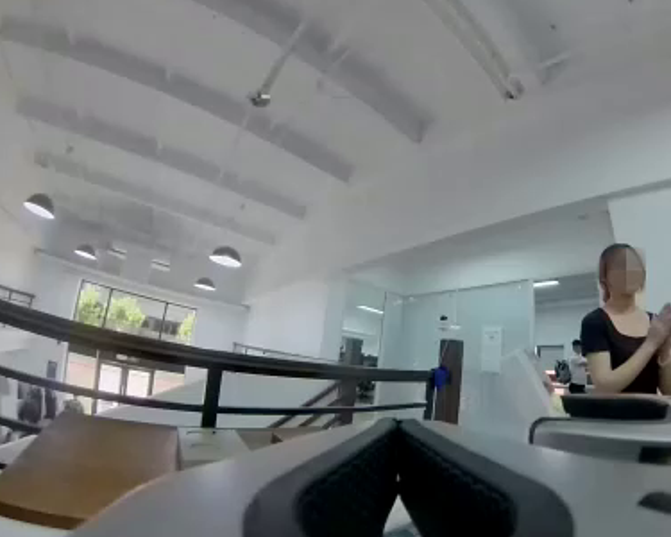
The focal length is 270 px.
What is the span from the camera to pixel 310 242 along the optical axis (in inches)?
183.28

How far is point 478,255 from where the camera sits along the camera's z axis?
3995 mm

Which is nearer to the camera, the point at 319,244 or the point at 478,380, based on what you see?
the point at 478,380

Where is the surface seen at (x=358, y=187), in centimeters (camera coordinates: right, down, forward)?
(31.8, -119.4, 388.7)

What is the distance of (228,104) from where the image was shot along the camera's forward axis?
3209 millimetres

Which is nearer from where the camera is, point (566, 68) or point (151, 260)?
point (566, 68)

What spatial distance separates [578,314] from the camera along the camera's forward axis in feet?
15.123

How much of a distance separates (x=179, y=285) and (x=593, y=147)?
749.7 centimetres

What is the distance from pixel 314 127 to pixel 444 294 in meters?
3.298

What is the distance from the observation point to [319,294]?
444.2 centimetres

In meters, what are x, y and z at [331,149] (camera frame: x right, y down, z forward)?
(-0.085, -1.670, 3.695)

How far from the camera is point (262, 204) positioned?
5100mm

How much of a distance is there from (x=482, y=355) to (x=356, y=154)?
3442 millimetres

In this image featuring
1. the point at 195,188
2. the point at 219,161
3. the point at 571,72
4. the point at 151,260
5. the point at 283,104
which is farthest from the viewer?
the point at 151,260

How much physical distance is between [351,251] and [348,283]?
119.2 cm

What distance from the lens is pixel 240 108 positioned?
327.8 cm

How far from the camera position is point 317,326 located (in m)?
4.238

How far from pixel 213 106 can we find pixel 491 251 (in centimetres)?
442.7

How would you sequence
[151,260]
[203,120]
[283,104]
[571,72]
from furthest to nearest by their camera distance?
[151,260], [203,120], [283,104], [571,72]

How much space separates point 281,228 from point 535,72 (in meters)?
5.161

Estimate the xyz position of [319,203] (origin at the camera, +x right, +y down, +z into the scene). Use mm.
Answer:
(-304, -1178, 4889)

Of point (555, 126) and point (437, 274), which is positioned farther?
point (437, 274)

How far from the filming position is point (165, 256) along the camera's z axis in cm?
621.8
